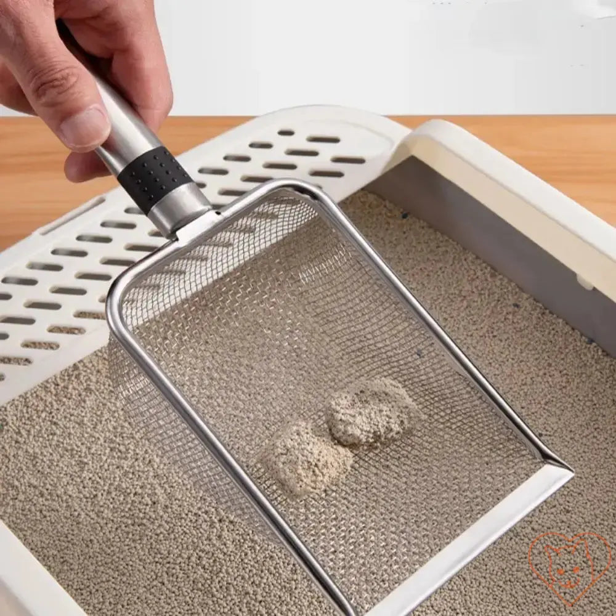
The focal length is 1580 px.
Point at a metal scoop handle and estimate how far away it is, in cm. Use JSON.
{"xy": [141, 159], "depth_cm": 66.9}
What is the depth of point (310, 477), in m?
0.732
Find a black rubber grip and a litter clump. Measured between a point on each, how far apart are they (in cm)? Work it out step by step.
Black rubber grip: at (152, 177), depth ≈ 66.7 cm
Litter clump: at (306, 460), depth ≈ 73.4 cm
Offset across the image ≈ 14.1 cm
Depth offset = 73.4 − 66.7 = 6.7 cm
Total distance = √(offset across the image² + depth offset²) = √(14.1² + 6.7²) = 15.6 cm
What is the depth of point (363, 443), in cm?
75.3
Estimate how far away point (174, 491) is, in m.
0.781
